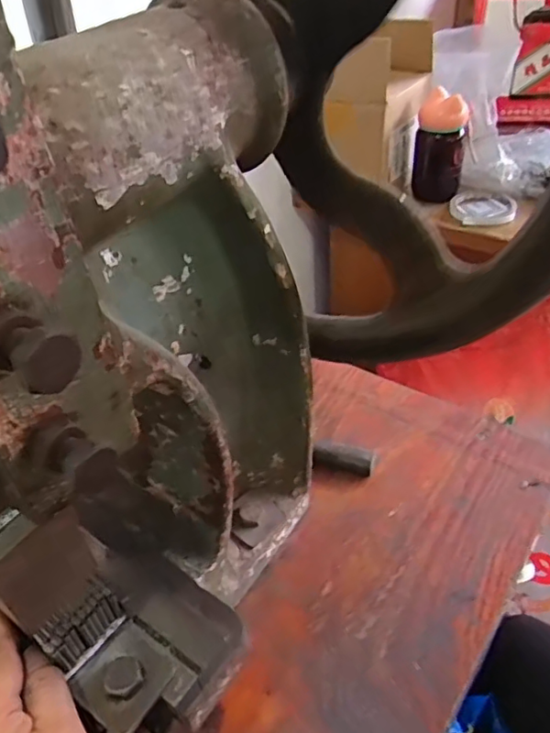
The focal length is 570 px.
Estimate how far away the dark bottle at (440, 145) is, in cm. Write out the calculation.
Opposite edges: (442, 86), (425, 203)
Real span ≈ 17.3 cm
Apparent span = sqrt((442 - 425)^2 + (203 - 86)^2) = 118 px
Distance from the camera = focal length * real span / apparent span = 570 * 17.3 / 118 = 83.6 cm
